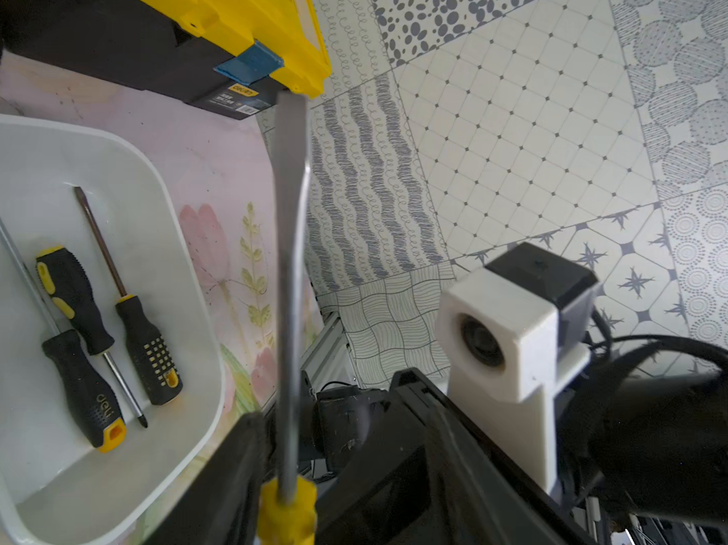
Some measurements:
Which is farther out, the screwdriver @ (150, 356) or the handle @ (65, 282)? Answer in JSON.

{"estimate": "screwdriver"}

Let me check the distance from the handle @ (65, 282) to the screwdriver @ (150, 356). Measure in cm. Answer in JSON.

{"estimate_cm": 8.8}

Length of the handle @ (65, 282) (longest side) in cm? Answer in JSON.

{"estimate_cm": 8.2}

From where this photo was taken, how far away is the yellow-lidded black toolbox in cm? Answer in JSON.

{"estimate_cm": 28.3}

